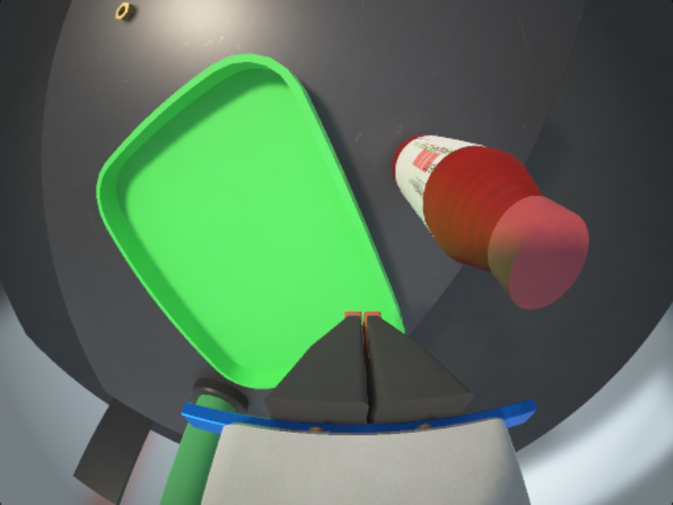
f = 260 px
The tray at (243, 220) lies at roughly 19.2cm from the camera.
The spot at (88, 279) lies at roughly 24.0cm from the camera.
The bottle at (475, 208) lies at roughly 7.1cm from the camera.
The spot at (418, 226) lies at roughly 19.2cm from the camera.
